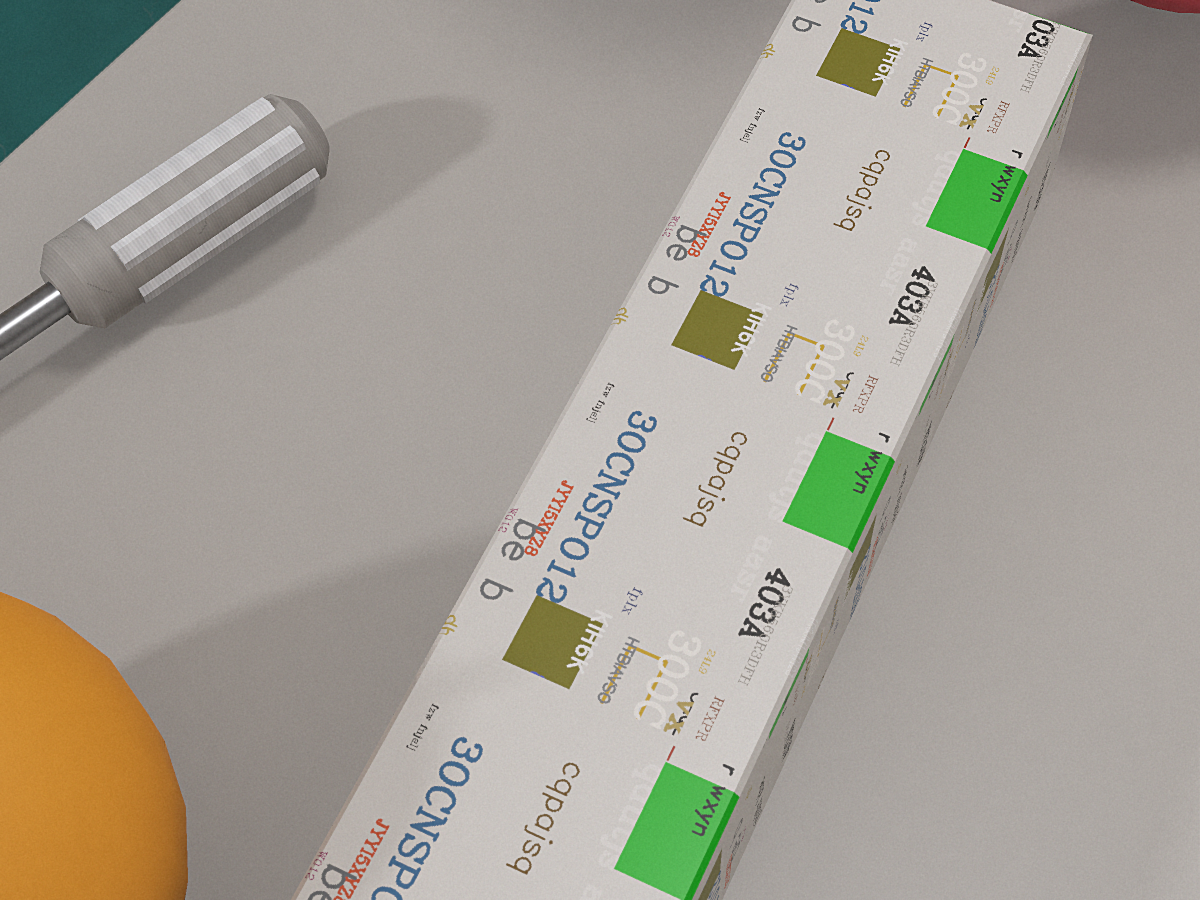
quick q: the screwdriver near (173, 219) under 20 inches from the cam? yes
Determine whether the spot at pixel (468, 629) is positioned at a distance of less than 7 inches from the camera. no
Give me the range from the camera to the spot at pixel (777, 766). 11.1 inches.
